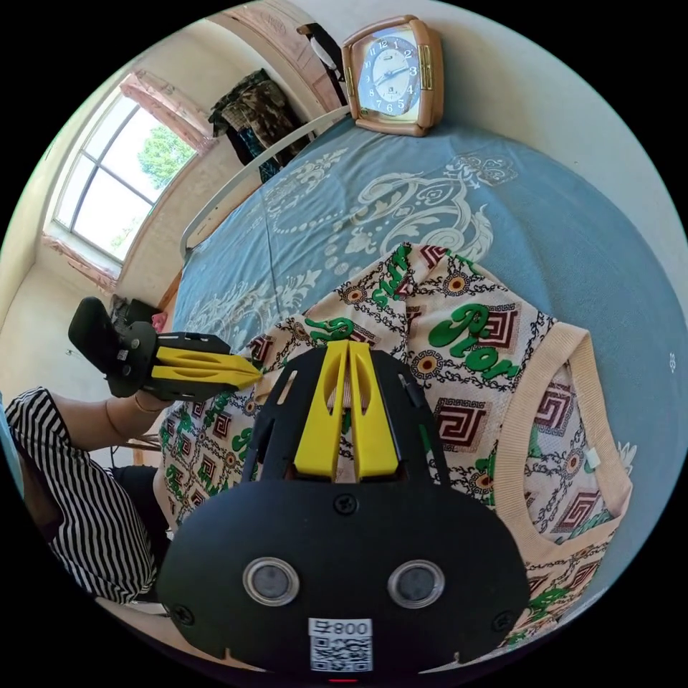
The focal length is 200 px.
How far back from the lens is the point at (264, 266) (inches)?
14.4 inches.

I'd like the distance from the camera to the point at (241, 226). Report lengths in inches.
20.5 inches.

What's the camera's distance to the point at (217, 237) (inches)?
23.8 inches.

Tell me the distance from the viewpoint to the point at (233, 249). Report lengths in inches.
18.8 inches.

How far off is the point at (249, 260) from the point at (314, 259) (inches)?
8.2 inches.

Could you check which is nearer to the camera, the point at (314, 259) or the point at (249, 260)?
The point at (314, 259).

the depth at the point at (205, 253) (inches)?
24.1 inches.

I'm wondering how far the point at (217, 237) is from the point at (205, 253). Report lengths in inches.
3.1 inches.

